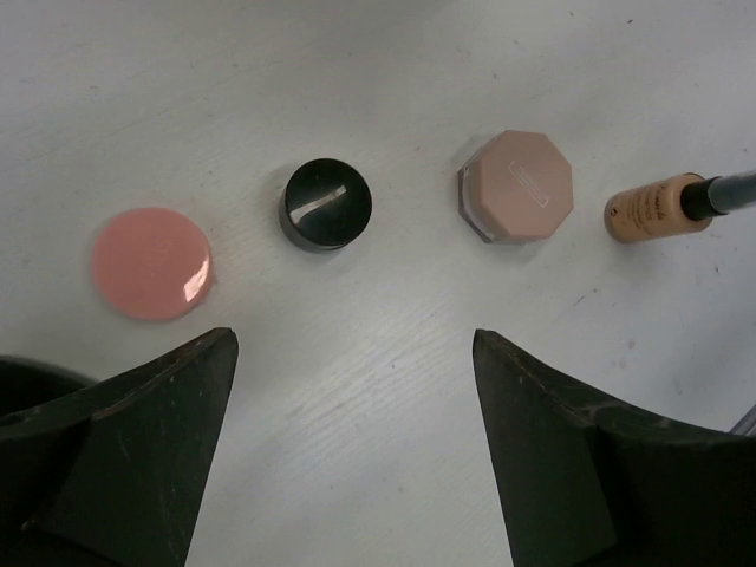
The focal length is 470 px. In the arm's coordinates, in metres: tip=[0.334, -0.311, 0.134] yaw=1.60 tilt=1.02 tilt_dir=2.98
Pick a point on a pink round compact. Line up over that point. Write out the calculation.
Pink round compact: pixel (150, 256)
Where the gripper would land: (297, 339)
Error right in the image ≈ -0.075 m
Error up in the image ≈ 0.039 m
Image right, in the arm's axes = (cos(yaw), sin(yaw)) = (cos(1.60), sin(1.60)) = (-0.029, 1.000)
Image up, in the arm's axes = (-sin(yaw), cos(yaw)) = (-1.000, -0.029)
Move = error right · image right + error up · image up = -0.075 · (-0.029, 1.000) + 0.039 · (-1.000, -0.029) = (-0.037, -0.076) m
Goal = tip + move = (0.334, -0.311) + (-0.037, -0.076) = (0.297, -0.387) m
Length of the move = √((-0.037)² + (-0.076)²) = 0.085 m
Lined up before the move (within 0.02 m)? 0.085 ≥ 0.02, so no
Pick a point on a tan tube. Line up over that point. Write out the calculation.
Tan tube: pixel (644, 213)
Where the gripper would land: (297, 339)
Error right in the image ≈ 0.211 m
Error up in the image ≈ 0.081 m
Image right, in the arm's axes = (cos(yaw), sin(yaw)) = (cos(1.60), sin(1.60)) = (-0.029, 1.000)
Image up, in the arm's axes = (-sin(yaw), cos(yaw)) = (-1.000, -0.029)
Move = error right · image right + error up · image up = 0.211 · (-0.029, 1.000) + 0.081 · (-1.000, -0.029) = (-0.087, 0.209) m
Goal = tip + move = (0.334, -0.311) + (-0.087, 0.209) = (0.247, -0.102) m
Length of the move = √((-0.087)² + 0.209²) = 0.226 m
Lined up before the move (within 0.02 m)? 0.226 ≥ 0.02, so no
